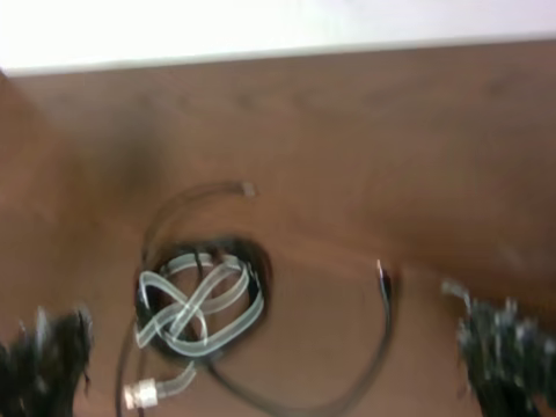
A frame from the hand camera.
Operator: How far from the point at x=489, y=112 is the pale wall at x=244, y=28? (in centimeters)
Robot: 37.0cm
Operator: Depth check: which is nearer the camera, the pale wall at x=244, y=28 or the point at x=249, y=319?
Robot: The point at x=249, y=319
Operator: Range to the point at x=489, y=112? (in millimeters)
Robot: 426mm
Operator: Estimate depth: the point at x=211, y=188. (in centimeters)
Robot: 47.8cm
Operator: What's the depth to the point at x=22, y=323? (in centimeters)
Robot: 44.3cm
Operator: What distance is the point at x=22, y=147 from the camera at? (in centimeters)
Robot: 66.7cm
